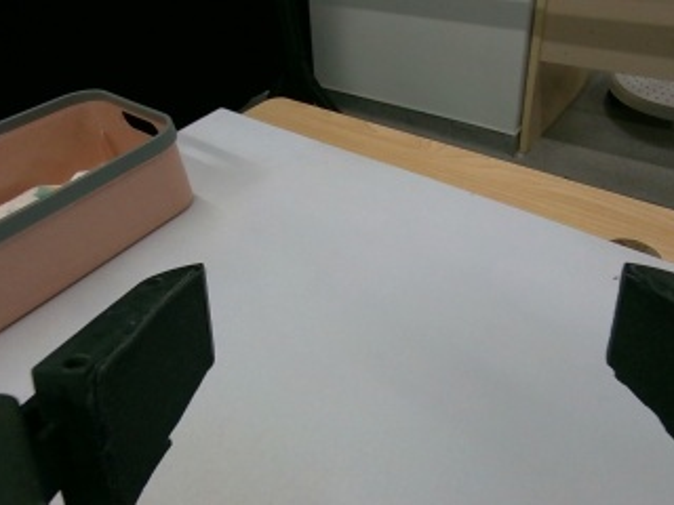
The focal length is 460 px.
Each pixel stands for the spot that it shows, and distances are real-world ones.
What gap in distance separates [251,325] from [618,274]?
0.937ft

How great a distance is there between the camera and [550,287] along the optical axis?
33.8cm

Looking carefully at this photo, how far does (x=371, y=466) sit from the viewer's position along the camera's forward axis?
266mm

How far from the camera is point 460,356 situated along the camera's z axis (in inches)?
12.17

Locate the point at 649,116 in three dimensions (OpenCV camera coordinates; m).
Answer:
(1.115, -0.485, 1.545)

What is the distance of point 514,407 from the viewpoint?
0.276 m

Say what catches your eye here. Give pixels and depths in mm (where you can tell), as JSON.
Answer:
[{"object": "cloth", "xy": [9, 211]}, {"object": "basket", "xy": [62, 211], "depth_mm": 388}]

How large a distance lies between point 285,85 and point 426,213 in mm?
1265

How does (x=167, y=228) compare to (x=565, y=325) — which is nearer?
(x=565, y=325)

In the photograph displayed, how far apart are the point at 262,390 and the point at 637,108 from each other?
168.4 cm

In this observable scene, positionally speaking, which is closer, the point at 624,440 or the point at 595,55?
the point at 624,440

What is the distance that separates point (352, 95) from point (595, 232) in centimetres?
155.2

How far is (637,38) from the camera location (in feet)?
3.667

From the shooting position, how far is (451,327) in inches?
12.94

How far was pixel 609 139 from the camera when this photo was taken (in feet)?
4.857

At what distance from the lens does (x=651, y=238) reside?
1.259 feet

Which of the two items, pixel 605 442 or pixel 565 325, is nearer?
pixel 605 442

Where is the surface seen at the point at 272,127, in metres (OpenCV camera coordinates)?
(-0.082, -0.162, 0.598)
